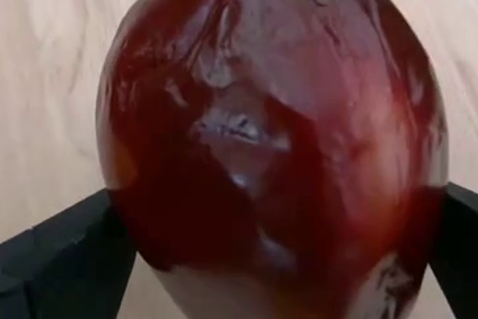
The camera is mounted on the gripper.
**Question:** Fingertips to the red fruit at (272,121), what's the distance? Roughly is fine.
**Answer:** roughly 5 cm

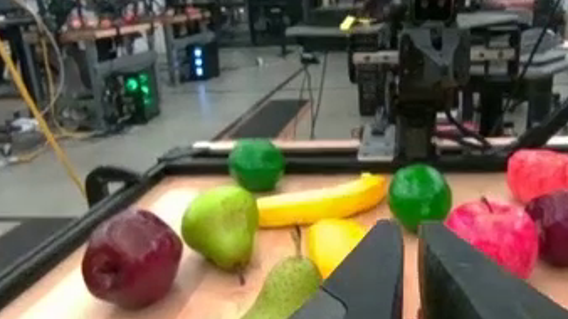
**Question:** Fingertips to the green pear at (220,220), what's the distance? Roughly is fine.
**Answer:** roughly 42 cm

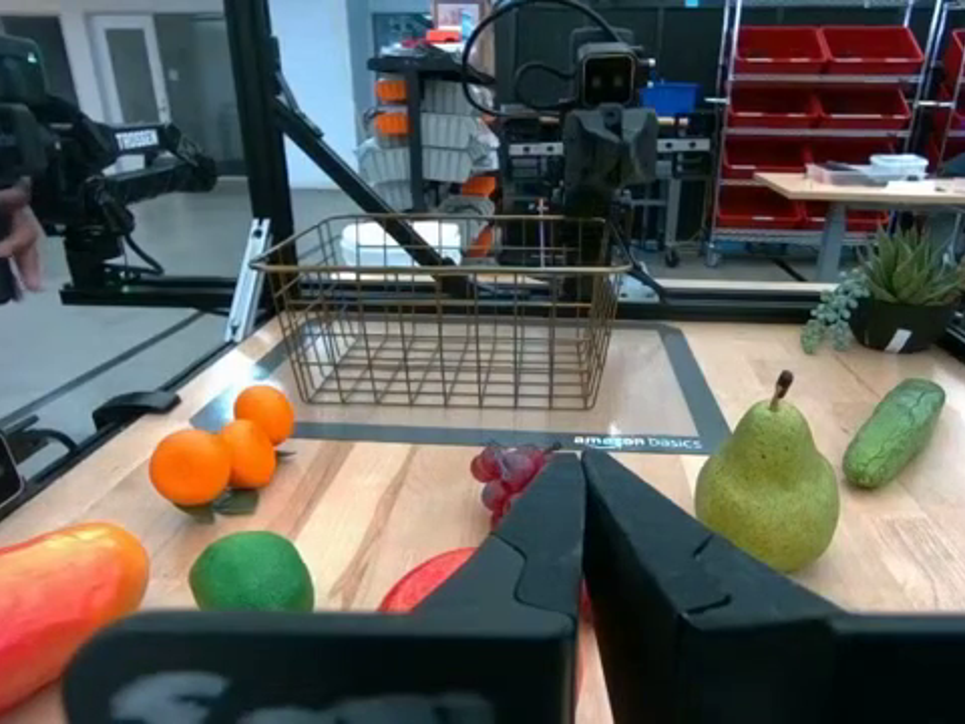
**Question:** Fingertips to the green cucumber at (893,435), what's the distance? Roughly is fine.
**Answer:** roughly 40 cm

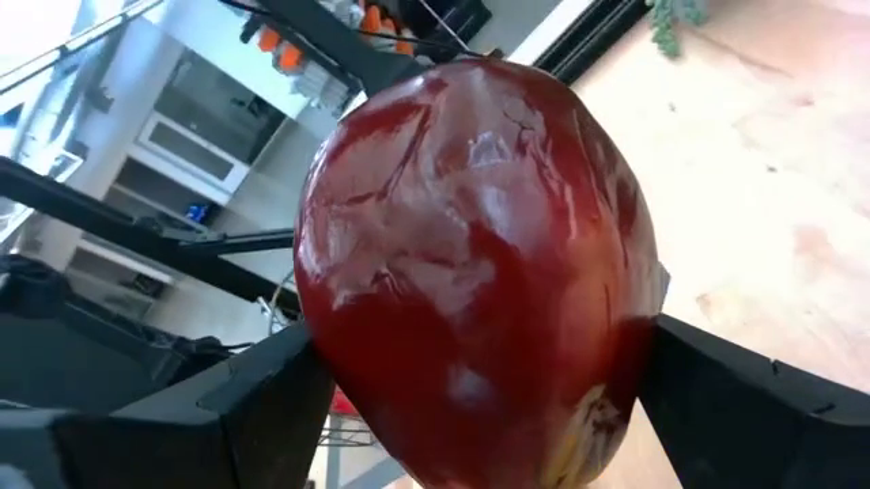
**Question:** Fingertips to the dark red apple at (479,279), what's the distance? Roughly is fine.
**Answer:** roughly 4 cm

